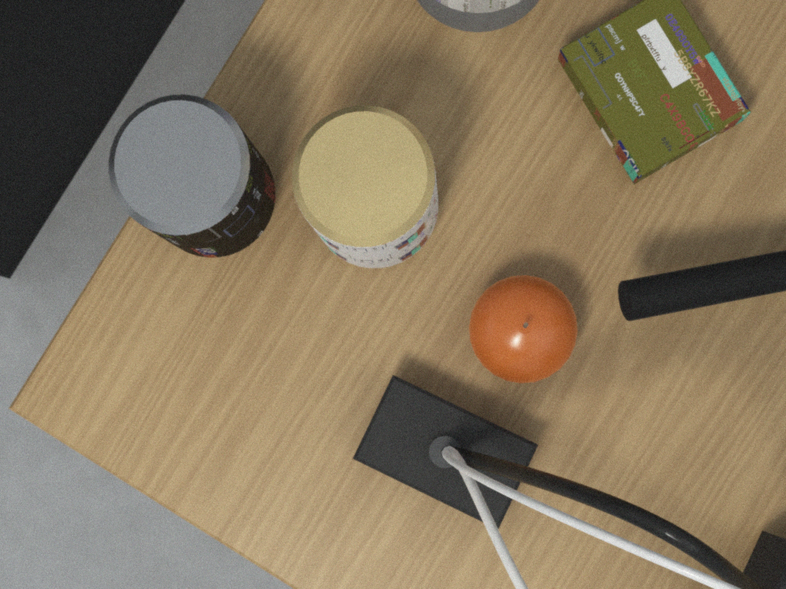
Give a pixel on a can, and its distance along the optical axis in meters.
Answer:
(367, 185), 0.719 meters

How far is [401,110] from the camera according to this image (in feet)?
2.736

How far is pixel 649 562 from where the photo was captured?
804 millimetres

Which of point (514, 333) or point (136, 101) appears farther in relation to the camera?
point (136, 101)

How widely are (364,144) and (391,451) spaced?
176 millimetres

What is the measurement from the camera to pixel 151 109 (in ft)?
2.389

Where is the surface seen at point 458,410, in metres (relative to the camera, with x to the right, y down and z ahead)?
(0.037, 0.065, 0.783)

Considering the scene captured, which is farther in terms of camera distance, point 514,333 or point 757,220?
point 757,220

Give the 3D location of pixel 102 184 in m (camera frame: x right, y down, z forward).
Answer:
(-0.364, -0.138, 1.762)

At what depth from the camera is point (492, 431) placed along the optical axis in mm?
781

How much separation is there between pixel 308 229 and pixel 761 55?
0.937ft

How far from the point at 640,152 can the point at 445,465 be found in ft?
0.687

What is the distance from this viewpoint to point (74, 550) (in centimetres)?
172.3

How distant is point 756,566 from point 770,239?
0.615 feet

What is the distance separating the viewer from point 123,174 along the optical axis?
0.726m

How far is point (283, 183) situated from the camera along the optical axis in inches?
32.80

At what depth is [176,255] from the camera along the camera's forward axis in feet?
2.731

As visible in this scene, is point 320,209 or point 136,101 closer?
point 320,209
